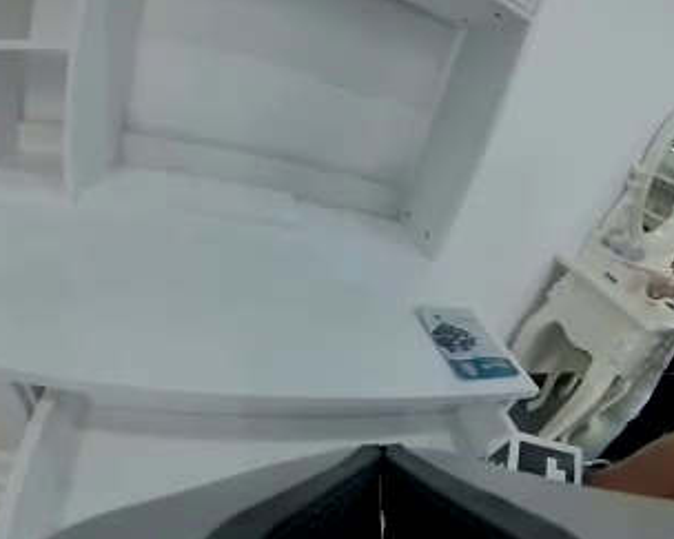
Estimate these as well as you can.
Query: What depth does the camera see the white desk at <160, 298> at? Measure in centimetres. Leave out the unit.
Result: 37.3
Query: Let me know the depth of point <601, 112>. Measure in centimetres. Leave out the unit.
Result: 83.9
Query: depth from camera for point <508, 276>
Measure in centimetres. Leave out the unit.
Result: 111.9
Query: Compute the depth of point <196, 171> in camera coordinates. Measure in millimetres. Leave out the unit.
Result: 730
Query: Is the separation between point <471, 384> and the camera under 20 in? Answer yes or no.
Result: Yes
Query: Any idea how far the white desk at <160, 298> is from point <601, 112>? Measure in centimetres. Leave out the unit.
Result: 127.7
